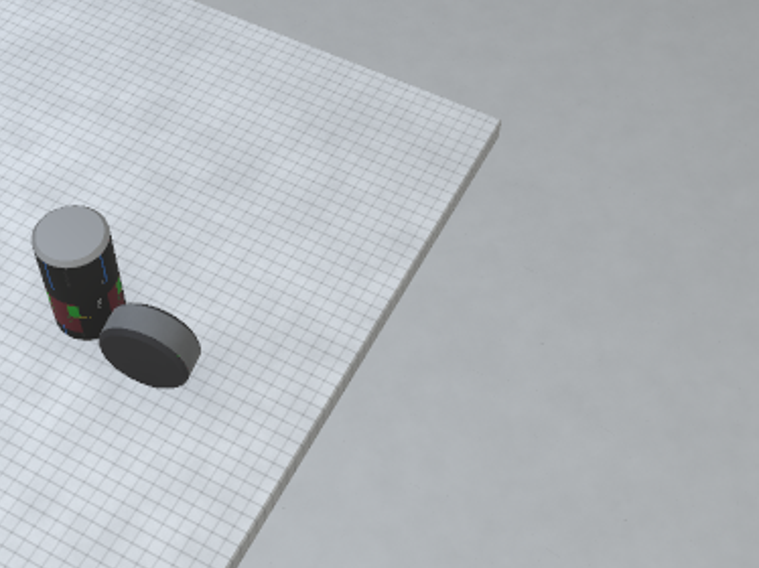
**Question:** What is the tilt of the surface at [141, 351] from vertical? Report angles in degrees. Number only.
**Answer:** 1

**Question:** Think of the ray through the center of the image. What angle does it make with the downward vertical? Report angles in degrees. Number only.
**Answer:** 35

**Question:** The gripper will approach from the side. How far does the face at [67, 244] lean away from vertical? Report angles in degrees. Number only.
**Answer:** 90

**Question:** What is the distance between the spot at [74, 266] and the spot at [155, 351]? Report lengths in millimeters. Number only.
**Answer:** 98

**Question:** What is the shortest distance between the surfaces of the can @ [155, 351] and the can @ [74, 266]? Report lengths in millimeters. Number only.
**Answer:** 12

